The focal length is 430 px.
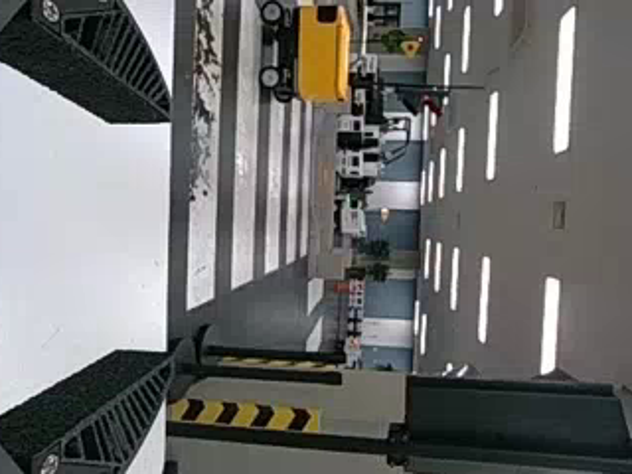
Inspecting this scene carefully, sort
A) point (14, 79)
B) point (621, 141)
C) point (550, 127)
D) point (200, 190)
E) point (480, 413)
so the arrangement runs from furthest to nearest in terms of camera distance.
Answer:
point (550, 127), point (621, 141), point (200, 190), point (480, 413), point (14, 79)

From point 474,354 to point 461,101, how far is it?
481.8cm

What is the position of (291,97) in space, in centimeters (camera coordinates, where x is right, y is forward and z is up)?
(-22.4, 393.8, 127.9)

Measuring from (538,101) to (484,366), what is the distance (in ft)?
11.76

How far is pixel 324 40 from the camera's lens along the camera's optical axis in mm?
3502

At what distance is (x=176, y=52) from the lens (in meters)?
2.17

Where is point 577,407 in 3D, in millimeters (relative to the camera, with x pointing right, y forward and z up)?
(879, 1399, -575)

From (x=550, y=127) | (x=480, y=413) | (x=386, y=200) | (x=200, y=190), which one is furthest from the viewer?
(x=386, y=200)

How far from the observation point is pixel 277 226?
4.42 m

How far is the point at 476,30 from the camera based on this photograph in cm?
746.1

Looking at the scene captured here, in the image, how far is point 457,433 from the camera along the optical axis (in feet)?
4.63

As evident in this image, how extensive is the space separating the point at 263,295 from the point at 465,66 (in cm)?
655.3

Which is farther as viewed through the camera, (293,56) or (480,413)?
(293,56)

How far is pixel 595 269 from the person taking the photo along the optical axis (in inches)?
123.27

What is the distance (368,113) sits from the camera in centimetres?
958.4

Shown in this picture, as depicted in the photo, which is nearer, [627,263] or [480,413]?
[480,413]

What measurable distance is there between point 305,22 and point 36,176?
3.55 m

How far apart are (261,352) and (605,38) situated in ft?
11.22

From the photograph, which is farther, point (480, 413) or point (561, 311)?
point (561, 311)

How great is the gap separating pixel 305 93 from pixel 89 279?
351.0 cm

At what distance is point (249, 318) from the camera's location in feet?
11.97

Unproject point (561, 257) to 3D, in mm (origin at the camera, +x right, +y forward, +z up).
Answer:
(2177, 3699, -184)

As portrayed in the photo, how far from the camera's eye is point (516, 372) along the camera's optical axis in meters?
4.67
